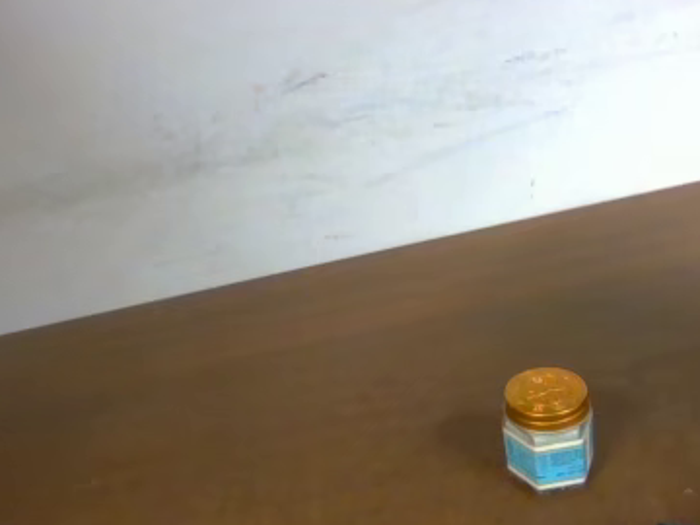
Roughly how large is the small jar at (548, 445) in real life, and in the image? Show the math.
Real size ≈ 6.0 cm
Endpoints: (548, 368), (548, 489)
Size in the image = 489 - 368 = 121 px
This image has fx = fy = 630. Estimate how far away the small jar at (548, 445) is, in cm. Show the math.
Depth = focal length × real size / size in the image = 630 × 6.0 / 121 = 31.2 cm
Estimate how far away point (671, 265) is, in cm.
47.9
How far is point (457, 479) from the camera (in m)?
0.342
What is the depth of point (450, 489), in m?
0.338
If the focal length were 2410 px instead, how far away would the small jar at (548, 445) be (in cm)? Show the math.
Depth = focal length × real size / size in the image = 2410 × 6.0 / 121 = 119.5 cm
